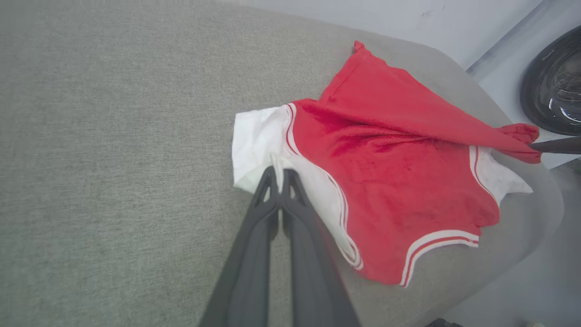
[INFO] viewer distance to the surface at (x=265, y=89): 26.2 cm.
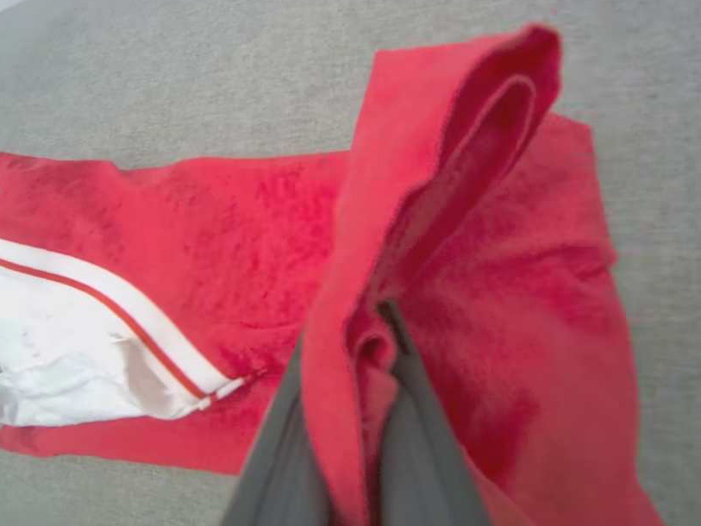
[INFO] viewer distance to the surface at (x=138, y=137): 26.6 cm.
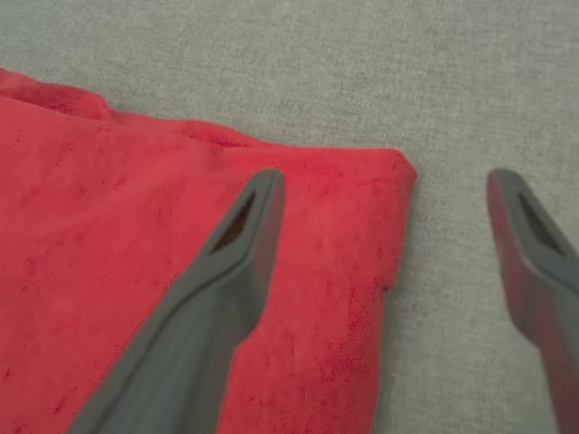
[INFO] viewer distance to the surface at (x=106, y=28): 29.7 cm.
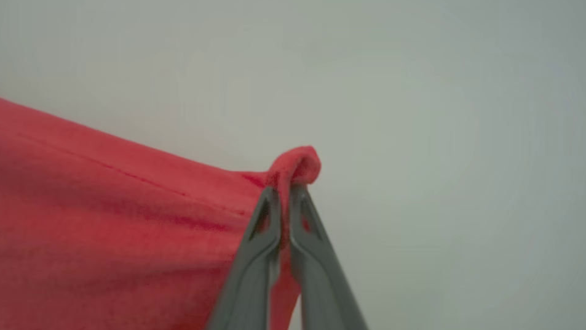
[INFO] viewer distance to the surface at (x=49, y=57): 30.7 cm.
